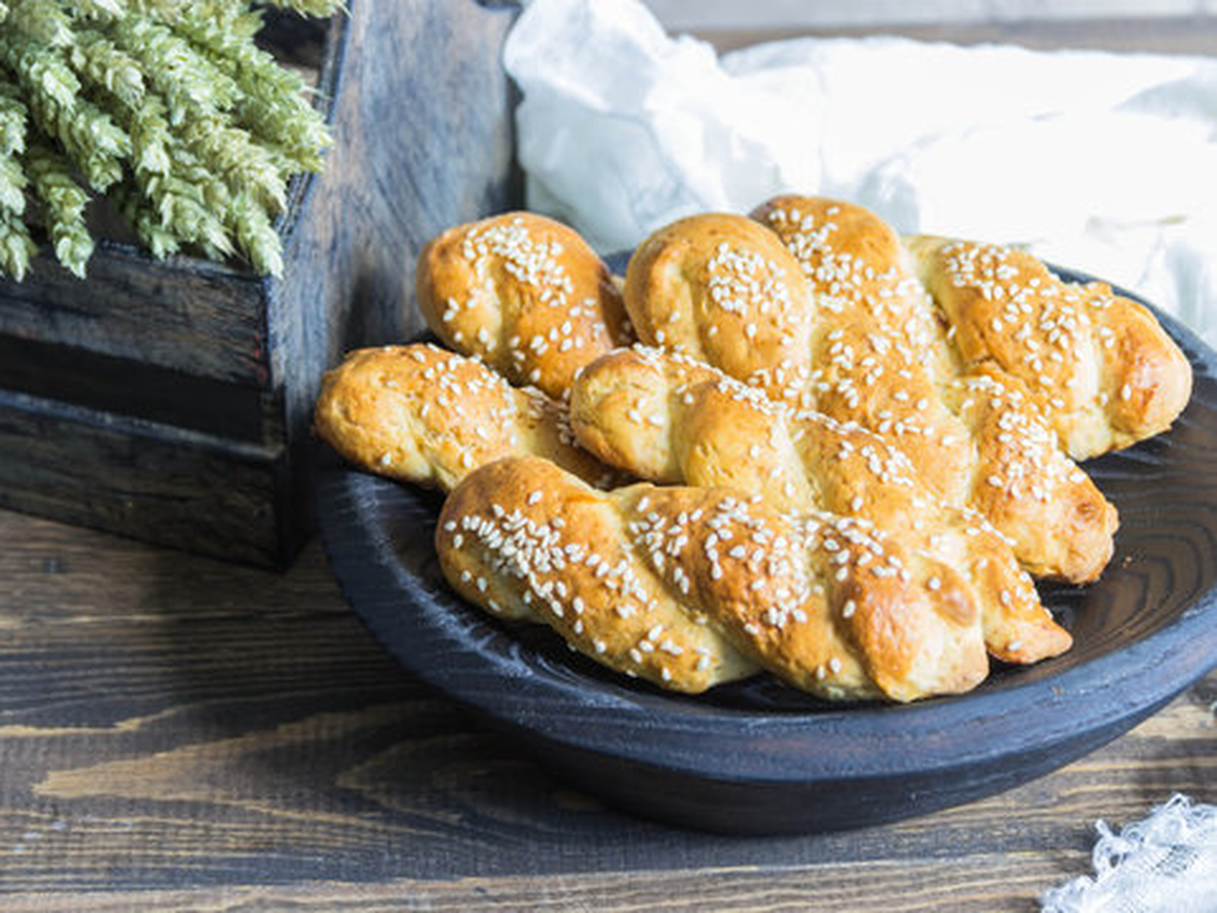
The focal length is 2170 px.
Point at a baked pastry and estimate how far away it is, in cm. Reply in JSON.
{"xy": [711, 584], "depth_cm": 50.8}
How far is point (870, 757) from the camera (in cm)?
48.8
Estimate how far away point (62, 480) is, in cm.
66.0
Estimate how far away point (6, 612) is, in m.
0.630
